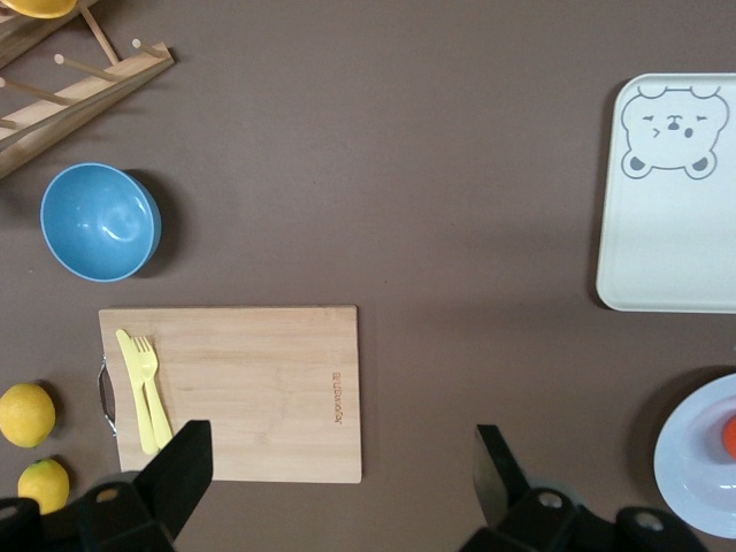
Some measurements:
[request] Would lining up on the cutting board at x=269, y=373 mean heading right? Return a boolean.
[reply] false
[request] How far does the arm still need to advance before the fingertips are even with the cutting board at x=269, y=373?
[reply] 16 inches forward.
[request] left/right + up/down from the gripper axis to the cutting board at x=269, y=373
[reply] 5 inches left and 4 inches down.
